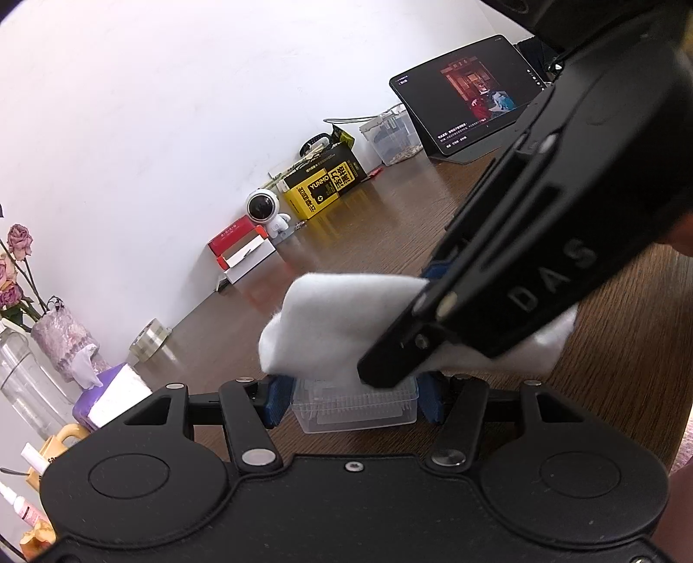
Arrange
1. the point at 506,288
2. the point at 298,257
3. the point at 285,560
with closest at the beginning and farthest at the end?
1. the point at 285,560
2. the point at 506,288
3. the point at 298,257

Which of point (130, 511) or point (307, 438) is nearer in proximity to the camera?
point (130, 511)

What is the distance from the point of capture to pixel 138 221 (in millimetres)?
581

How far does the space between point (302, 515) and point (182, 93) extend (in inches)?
32.48

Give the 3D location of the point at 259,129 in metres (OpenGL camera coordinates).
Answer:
(-0.229, 0.373, -0.675)

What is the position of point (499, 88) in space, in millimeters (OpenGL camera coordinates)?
(254, 352, -451)

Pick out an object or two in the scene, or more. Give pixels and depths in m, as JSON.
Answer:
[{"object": "white cloth", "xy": [342, 321], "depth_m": 0.104}, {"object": "brown wooden worktop", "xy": [627, 355], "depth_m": 0.096}, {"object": "lit tablet", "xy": [470, 97], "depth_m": 0.463}, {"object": "container", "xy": [354, 409], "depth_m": 0.122}]

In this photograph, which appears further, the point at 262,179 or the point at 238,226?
the point at 262,179

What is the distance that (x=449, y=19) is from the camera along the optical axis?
86.5 cm

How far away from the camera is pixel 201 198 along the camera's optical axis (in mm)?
641

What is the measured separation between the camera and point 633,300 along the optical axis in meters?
0.11

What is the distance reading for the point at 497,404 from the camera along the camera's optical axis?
3.59 inches

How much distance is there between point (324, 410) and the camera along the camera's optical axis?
12.3 cm

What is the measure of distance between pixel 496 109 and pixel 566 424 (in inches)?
21.82

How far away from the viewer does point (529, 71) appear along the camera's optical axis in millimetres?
438

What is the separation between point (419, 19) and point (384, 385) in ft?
3.95

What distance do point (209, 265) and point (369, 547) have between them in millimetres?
715

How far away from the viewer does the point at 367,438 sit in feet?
0.46
